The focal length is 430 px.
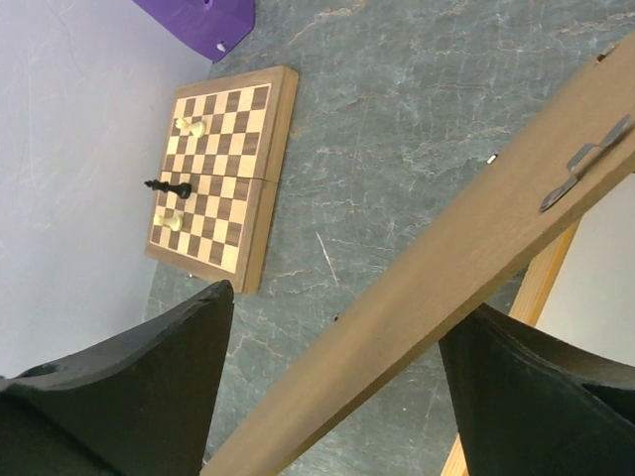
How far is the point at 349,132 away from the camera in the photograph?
46.9cm

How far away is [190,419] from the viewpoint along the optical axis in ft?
0.35

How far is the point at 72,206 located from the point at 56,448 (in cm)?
73.3

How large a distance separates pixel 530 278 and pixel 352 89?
282mm

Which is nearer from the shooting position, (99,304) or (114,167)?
(114,167)

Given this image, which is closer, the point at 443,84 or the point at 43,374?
the point at 43,374

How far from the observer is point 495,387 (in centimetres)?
8.9

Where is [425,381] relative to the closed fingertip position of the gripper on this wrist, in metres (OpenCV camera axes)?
(0.089, 0.108, 0.220)

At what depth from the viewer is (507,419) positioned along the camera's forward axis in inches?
3.28

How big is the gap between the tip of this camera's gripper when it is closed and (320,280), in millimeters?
324

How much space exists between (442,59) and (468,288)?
349 millimetres

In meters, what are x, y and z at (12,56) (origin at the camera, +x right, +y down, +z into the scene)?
(-0.411, -0.246, 0.592)

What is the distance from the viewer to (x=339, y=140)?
1.572ft

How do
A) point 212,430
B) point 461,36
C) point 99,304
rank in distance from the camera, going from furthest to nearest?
point 99,304 > point 212,430 > point 461,36

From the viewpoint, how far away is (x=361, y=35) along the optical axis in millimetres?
475

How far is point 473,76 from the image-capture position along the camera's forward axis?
1.223 ft

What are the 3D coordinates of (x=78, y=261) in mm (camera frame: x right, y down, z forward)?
(-396, 39, 727)

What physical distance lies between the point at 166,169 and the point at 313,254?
35.4 centimetres

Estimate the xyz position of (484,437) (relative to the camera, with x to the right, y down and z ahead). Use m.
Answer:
(0.039, 0.046, 0.096)

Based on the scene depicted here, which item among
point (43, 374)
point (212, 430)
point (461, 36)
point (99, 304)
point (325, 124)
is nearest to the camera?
point (43, 374)

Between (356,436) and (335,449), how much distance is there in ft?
0.11

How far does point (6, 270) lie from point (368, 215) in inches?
22.60

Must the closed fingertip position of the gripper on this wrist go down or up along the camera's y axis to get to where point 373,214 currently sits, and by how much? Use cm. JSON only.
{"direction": "up", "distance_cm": 4.1}

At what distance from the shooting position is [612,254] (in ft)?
0.93

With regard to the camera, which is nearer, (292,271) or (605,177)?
(605,177)

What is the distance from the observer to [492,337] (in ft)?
0.30

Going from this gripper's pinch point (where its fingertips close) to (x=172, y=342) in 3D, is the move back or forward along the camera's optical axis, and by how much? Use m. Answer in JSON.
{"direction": "back", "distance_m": 0.055}
